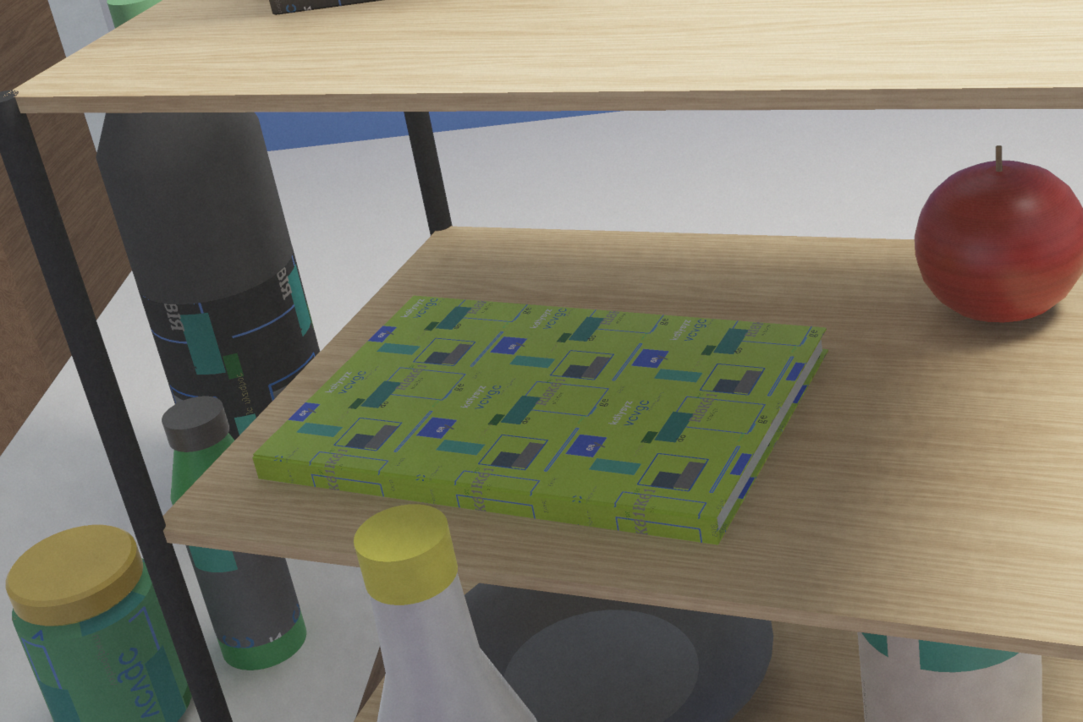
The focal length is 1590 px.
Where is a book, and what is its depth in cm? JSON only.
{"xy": [554, 414], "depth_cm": 61.7}
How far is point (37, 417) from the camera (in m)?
1.10
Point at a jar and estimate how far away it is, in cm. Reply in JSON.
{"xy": [96, 629], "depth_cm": 74.0}
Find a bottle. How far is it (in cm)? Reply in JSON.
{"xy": [227, 578], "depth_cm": 79.2}
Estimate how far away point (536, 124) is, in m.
1.43
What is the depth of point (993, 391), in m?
0.60
